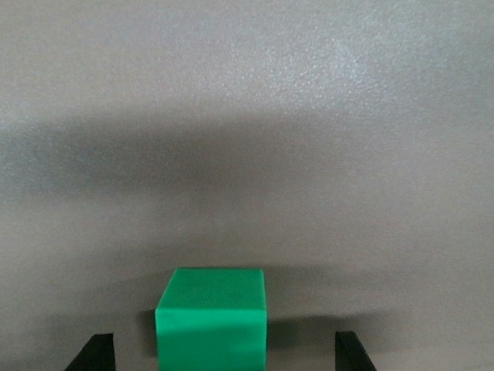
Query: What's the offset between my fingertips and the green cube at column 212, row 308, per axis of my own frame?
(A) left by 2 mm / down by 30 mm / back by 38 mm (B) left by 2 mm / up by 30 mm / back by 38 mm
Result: (B) left by 2 mm / up by 30 mm / back by 38 mm
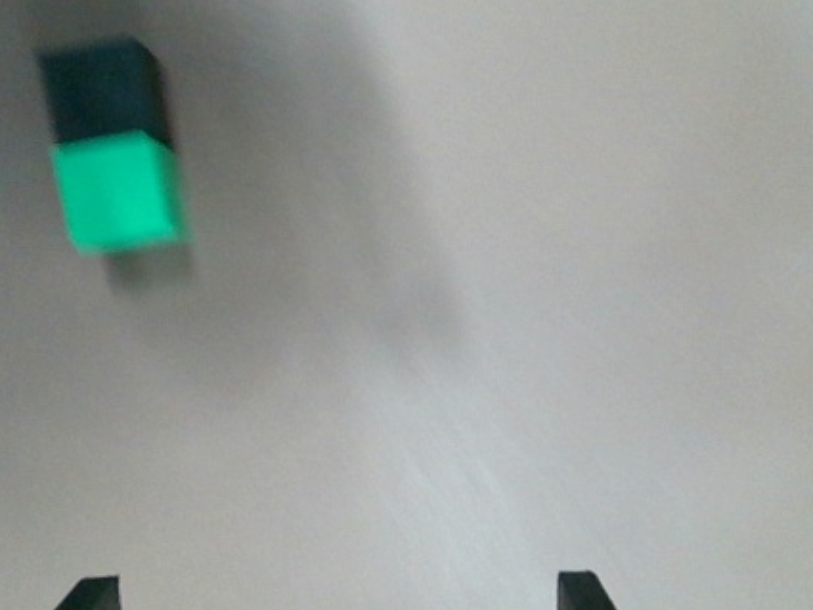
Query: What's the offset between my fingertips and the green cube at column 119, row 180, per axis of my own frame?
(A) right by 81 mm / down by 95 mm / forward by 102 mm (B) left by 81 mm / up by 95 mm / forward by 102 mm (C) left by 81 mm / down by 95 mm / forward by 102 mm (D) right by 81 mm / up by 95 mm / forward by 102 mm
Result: (B) left by 81 mm / up by 95 mm / forward by 102 mm
